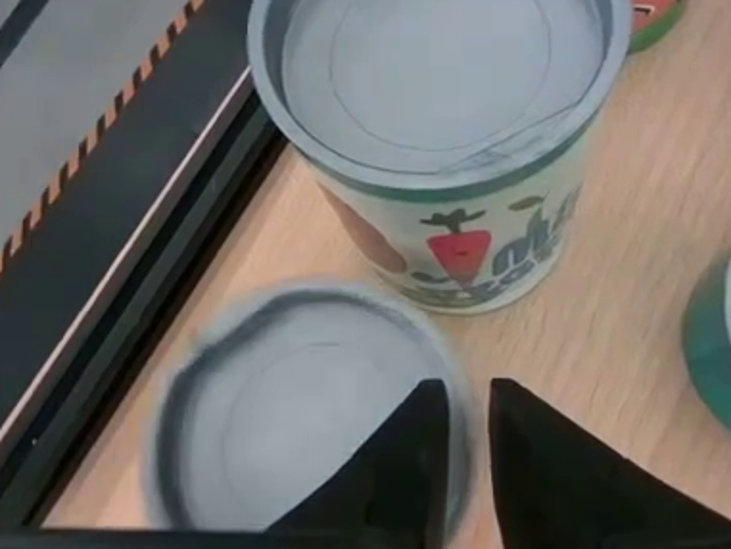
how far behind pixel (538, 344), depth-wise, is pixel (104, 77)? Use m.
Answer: Approx. 0.926m.
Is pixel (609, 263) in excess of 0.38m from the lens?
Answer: No.
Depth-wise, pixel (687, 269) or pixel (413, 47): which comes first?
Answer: Pixel (413, 47).
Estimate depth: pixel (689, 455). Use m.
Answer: Approx. 0.151m.
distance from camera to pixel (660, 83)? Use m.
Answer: Approx. 0.182m.
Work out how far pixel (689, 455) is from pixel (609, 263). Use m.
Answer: Approx. 0.054m.
